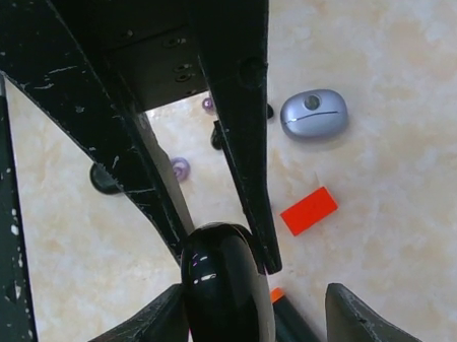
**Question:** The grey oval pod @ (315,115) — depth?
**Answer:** 16.1in

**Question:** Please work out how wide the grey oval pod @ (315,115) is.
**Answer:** 2.5in

